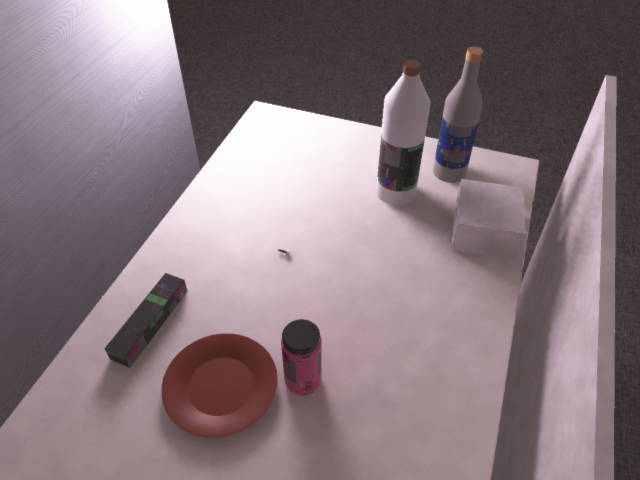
Operator: Guess how far the bottle at <402, 137> is from the lens. Use m. Just the number.
Robot: 1.103
Operator: what depth is the plate at <219, 385> at
Use m. Just the number.
Robot: 0.934
Operator: Say which is nearer to the lens: the jar at <302, 356> or the box at <489, 219>.
Robot: jar
Operator: Next: the point at <111, 347> or the point at <396, 183>, which is closer to the camera?
Robot: point at <111, 347>
Operator: Estimate depth: the point at <129, 304>. Use m. Just the number.
Robot: 1.052
Operator: What's the depth of the point at <3, 130> in this frame, in m? Just the number.
Robot: 1.027
Operator: I'm wondering how far the point at <376, 18> is from the bottle at <402, 137>. Use m. Just the number.
Robot: 2.512
Operator: Which lies at a shorter distance from the camera: the point at <376, 18> or the point at <468, 201>?
Robot: point at <468, 201>
